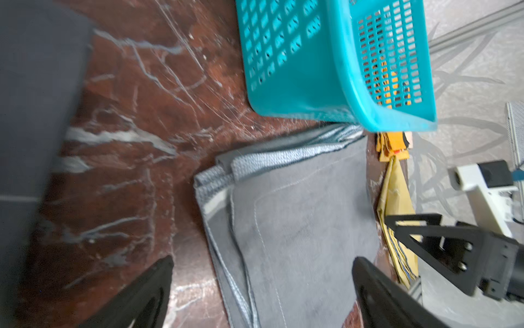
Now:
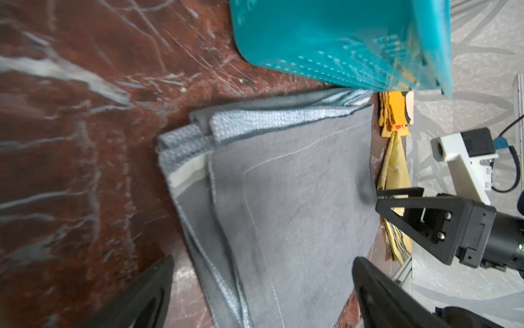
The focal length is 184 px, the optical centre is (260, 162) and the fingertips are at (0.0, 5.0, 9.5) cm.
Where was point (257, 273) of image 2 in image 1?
[265, 284]
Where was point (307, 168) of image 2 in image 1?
[307, 195]
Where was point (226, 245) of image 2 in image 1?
[241, 259]
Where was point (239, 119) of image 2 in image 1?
[252, 160]
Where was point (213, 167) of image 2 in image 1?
[233, 198]
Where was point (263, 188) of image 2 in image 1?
[270, 213]
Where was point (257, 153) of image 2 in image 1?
[265, 186]
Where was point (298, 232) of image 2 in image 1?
[299, 250]
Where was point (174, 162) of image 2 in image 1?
[206, 195]
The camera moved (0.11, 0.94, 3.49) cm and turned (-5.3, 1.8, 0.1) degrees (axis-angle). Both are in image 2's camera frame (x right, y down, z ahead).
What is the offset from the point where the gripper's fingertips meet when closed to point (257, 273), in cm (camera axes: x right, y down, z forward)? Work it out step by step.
Match in image 1: (265, 284)
Lens distortion: small, but non-square pixels can throw off triangulation
Depth ≈ 13.2 cm
Right of the camera ≈ -0.3 cm
Down from the camera ≈ 7.4 cm
Offset = (right, down, depth) − fingertips = (-0.3, 7.4, 13.2) − (0.0, 5.0, 9.5) = (-0.3, 2.4, 3.7) cm
If I closed now, would that point be between the fingertips? no
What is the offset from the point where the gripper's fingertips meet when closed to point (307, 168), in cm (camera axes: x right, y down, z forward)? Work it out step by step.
Match in image 1: (307, 195)
Lens distortion: small
Corrected for the turn = (307, 195) rotated by (5.3, -1.8, -0.1) degrees = (300, 177)
Parallax in y = 177 − 168 = 9 px, too small to triangulate
Depth ≈ 16.6 cm
Right of the camera = (x − centre x) × depth ÷ focal length = (307 − 260) × 16.6 ÷ 184 = 4.2 cm
Down from the camera = (y − centre y) × depth ÷ focal length = (168 − 162) × 16.6 ÷ 184 = 0.5 cm
Offset = (right, down, depth) − fingertips = (4.2, 0.5, 16.6) − (0.0, 5.0, 9.5) = (4.2, -4.5, 7.1) cm
If I closed now, would that point be between the fingertips? no
